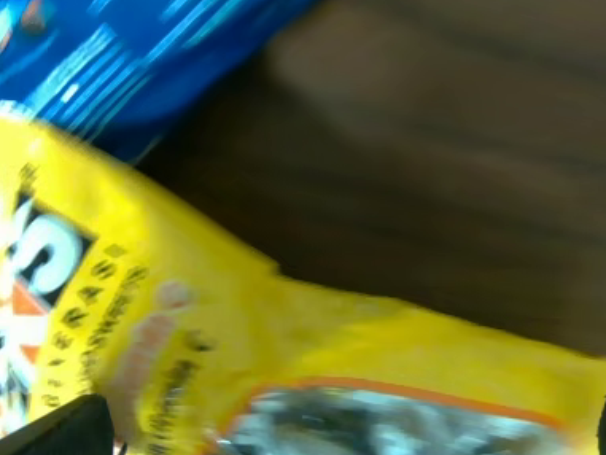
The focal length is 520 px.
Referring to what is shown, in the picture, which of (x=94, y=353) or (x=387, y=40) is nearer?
(x=94, y=353)

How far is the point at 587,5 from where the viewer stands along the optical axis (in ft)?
0.378

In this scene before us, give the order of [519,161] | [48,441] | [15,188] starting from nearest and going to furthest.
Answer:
[48,441] → [15,188] → [519,161]

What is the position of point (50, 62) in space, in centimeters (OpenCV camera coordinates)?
(-4.6, -3.0, 9.9)

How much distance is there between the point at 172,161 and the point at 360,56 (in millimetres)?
55

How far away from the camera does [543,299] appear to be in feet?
0.412

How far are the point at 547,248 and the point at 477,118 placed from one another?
3.7 centimetres

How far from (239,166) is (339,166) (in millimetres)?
26

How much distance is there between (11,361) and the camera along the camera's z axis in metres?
0.105

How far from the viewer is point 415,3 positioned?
123 mm

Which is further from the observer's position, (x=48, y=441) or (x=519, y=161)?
(x=519, y=161)

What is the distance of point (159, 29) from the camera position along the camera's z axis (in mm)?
99

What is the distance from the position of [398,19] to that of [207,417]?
9.9 centimetres

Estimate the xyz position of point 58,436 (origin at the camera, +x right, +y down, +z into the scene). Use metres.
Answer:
(-0.038, 0.033, 0.083)

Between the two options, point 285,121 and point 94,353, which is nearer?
point 94,353

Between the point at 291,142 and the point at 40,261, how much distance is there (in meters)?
0.063

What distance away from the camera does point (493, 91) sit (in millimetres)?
122

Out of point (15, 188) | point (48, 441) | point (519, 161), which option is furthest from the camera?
point (519, 161)

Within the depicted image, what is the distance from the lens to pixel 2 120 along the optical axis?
0.329 feet

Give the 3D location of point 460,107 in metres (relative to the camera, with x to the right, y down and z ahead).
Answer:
(0.039, -0.029, 0.124)

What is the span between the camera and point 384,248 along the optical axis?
13.2 cm

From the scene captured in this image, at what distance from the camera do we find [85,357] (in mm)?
101

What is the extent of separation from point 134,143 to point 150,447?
0.061 metres
